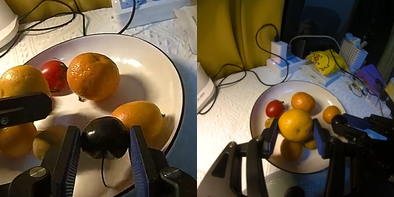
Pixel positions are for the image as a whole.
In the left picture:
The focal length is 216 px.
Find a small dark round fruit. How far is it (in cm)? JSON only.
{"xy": [105, 138], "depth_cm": 11.1}
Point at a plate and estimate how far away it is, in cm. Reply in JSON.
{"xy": [162, 63], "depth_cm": 17.6}
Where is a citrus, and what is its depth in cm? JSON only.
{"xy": [20, 81], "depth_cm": 14.7}
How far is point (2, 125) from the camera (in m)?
0.115
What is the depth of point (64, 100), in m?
0.203
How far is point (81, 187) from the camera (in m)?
0.136
